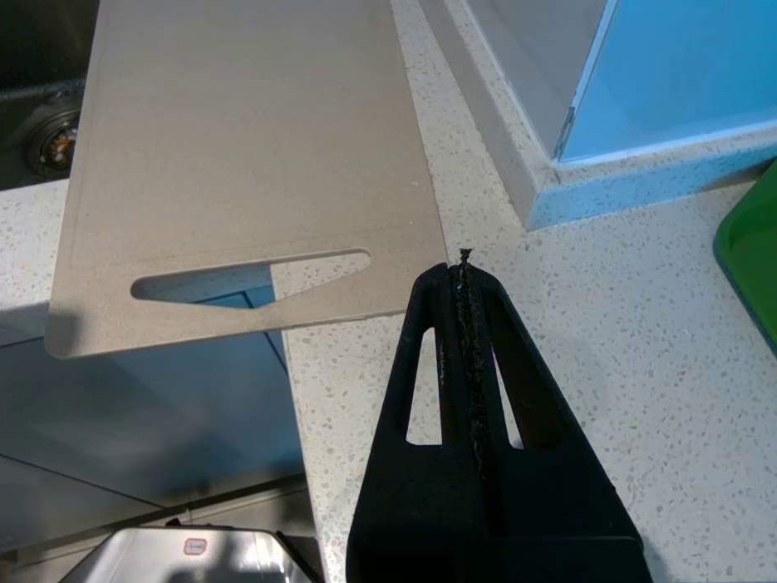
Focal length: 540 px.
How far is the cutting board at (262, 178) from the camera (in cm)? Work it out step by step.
Physical span ≈ 24.8 cm
Opposite edges: (71, 178), (429, 178)
Span in the image = 429 − 71 = 358 px
Depth = focal length × physical span / span in the image = 540 × 24.8 / 358 = 37.4 cm
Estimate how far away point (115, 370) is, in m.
0.443
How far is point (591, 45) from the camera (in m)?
0.251
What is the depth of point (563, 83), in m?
0.282
